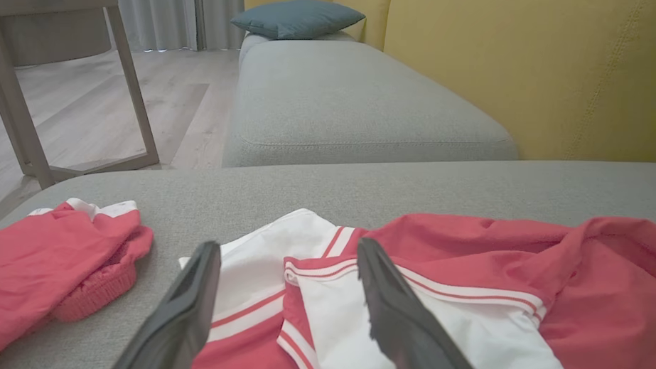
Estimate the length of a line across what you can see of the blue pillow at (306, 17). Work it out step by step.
Physical span: about 65.2 cm
Opposite edges: (231, 21), (364, 15)
Span in pixels = sqrt((364 - 231)^2 + (21 - 15)^2) = 133 px
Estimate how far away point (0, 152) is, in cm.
138.8
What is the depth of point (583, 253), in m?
0.216
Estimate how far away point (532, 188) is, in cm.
38.3
